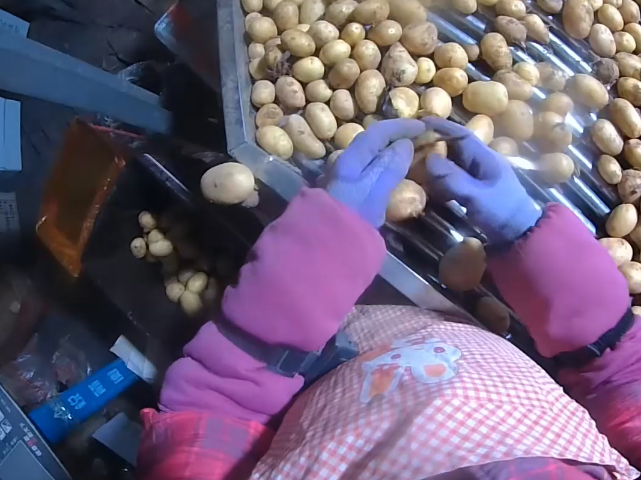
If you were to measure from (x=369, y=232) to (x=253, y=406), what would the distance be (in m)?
0.16

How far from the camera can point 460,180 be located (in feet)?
0.93

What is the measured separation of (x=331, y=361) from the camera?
1.042ft

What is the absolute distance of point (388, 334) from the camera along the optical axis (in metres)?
0.35

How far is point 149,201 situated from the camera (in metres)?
0.72

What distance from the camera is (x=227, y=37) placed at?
406mm

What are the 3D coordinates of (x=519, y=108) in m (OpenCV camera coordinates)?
(0.223, -0.154, 0.359)

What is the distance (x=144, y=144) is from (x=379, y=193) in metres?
1.20

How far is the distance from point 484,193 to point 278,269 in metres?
0.17

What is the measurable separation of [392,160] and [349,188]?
4.0 centimetres

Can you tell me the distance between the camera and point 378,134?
29.4 centimetres

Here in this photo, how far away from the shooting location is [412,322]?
1.161ft

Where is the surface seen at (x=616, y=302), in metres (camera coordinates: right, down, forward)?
(0.244, 0.052, 0.231)

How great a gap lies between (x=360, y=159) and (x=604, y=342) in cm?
26.3

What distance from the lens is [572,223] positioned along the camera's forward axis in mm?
243

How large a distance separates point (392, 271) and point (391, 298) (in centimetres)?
3.5

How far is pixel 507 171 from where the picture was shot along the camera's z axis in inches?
10.83

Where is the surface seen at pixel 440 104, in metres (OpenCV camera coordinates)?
(0.129, -0.151, 0.372)
